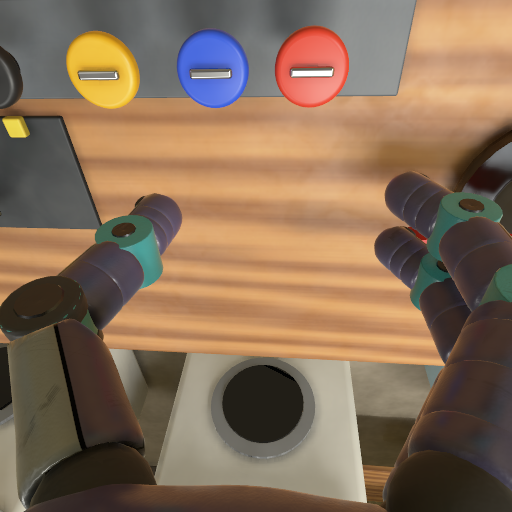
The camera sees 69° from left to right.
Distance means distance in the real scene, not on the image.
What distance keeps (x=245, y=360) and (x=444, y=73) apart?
4.767ft

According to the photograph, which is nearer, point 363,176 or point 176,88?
point 176,88

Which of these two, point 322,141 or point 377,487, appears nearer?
point 322,141

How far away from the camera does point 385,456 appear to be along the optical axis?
2477 mm

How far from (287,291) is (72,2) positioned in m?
0.329

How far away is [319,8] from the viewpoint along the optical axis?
0.252m

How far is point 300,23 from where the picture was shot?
0.850 ft

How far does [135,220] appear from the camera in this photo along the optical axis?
0.340ft

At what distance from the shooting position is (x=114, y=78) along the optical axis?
0.742 feet

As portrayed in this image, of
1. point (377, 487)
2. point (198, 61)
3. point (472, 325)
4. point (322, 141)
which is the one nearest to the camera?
point (472, 325)

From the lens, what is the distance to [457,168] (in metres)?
0.323

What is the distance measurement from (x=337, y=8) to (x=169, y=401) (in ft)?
7.607

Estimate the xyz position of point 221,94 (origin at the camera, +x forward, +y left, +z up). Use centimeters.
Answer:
(23.1, 2.2, 10.1)

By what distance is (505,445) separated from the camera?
0.151 feet

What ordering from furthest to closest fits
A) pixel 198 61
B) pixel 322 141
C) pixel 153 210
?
pixel 322 141 > pixel 198 61 > pixel 153 210

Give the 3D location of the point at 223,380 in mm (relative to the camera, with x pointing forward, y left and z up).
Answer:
(1500, 132, -505)

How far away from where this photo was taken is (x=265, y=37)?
0.266 meters

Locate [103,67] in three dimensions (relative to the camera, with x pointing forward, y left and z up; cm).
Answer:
(22.6, 9.3, 11.5)

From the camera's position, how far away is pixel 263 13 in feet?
0.843

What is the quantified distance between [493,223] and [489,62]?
0.257m

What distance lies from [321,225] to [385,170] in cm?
8.0

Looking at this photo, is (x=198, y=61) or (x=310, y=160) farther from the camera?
(x=310, y=160)

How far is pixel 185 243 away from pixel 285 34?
22.4 cm
